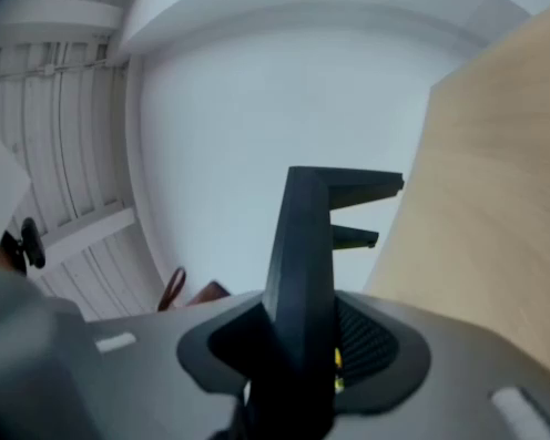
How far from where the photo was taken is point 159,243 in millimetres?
1533

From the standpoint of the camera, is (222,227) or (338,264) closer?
(338,264)

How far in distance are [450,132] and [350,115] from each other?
34.2 centimetres

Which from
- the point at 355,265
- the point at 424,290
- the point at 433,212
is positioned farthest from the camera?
the point at 355,265

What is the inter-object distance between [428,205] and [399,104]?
37.2 centimetres

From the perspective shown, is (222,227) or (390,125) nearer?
(390,125)

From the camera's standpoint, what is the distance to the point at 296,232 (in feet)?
0.380

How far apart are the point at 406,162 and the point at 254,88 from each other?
0.685 m

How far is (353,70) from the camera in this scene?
41.6cm

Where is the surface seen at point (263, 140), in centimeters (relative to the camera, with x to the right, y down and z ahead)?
(-5.8, -34.7, 69.1)

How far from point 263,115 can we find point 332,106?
29.0 cm

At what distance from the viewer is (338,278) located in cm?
81.2

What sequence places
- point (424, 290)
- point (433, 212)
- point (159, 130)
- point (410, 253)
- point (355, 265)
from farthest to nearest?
1. point (159, 130)
2. point (355, 265)
3. point (410, 253)
4. point (433, 212)
5. point (424, 290)

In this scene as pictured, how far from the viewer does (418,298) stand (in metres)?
0.265

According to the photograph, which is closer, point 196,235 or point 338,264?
point 338,264

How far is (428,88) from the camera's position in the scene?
31.8 centimetres

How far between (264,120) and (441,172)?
66.3 centimetres

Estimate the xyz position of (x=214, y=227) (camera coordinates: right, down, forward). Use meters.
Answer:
(-0.388, 0.050, 1.065)

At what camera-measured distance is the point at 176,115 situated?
2.807ft

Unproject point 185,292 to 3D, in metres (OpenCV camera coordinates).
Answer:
(-1.038, 0.819, 1.781)

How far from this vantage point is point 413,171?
1.469 feet

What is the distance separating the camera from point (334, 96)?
491 millimetres

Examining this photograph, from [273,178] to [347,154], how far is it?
0.340 m
